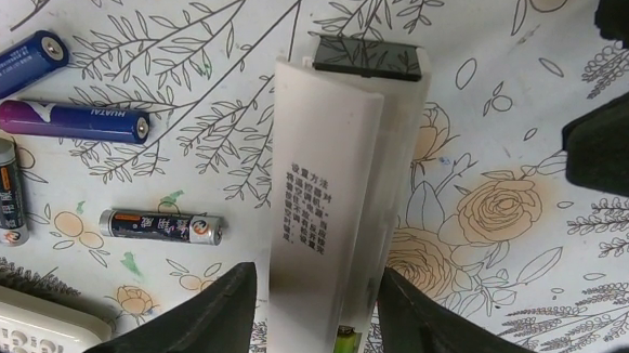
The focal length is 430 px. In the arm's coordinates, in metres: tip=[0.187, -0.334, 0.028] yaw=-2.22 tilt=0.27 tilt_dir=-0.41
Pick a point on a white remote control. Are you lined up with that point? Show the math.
White remote control: pixel (33, 328)
Going straight down, the gripper lands at: (315, 275)
Offset right in the image ≈ -0.114 m
Offset up in the image ≈ -0.031 m
Image right, in the arm's axes = (cos(yaw), sin(yaw)) = (cos(-2.22), sin(-2.22)) = (-0.605, -0.797)
Image up, in the arm's axes = (-sin(yaw), cos(yaw)) = (0.797, -0.605)
Move = offset right × image right + offset up × image up = -0.114 × (-0.605, -0.797) + (-0.031) × (0.797, -0.605) = (0.044, 0.110) m
Goal = tip + move = (0.187, -0.334) + (0.044, 0.110) = (0.231, -0.224) m
Length of the move = √(0.044² + 0.110²) = 0.118 m
Lined up (within 0.02 m)? 0.118 ≥ 0.02, so no
